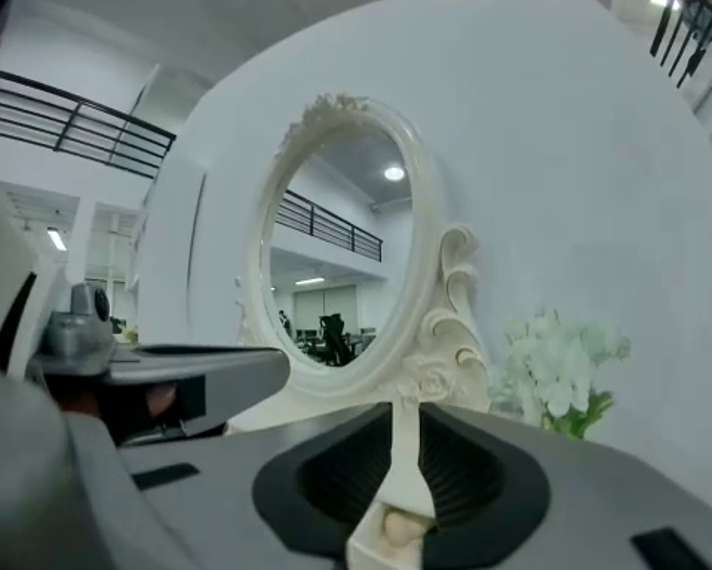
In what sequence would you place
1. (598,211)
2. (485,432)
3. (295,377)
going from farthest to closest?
1. (295,377)
2. (598,211)
3. (485,432)

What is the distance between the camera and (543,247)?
0.247 metres

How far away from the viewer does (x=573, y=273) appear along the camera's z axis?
0.721 ft

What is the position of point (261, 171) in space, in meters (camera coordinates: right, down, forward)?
(-0.327, -0.377, 0.712)

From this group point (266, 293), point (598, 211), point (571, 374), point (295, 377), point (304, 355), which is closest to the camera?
point (571, 374)

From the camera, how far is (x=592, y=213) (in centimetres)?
20.7

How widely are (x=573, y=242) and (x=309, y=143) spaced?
0.622 meters

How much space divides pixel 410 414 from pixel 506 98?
586mm

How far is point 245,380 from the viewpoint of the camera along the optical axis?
0.370ft

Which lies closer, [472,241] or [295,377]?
[472,241]

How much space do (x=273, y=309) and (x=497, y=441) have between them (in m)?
0.583

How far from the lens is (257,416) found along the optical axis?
1.604 feet

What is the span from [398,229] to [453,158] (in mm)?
163

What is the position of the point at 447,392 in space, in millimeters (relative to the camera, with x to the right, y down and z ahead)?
(112, 139, 253)

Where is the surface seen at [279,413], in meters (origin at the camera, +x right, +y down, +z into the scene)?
(-0.179, 0.281, 0.463)

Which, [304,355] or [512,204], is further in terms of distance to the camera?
[304,355]

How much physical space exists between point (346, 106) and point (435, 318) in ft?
1.631

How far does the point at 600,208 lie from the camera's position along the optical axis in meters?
0.201

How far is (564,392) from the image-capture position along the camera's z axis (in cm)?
11.2

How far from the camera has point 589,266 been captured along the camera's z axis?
0.679 feet

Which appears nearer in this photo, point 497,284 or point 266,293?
point 497,284

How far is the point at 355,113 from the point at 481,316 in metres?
0.489

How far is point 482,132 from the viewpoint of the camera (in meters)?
0.311
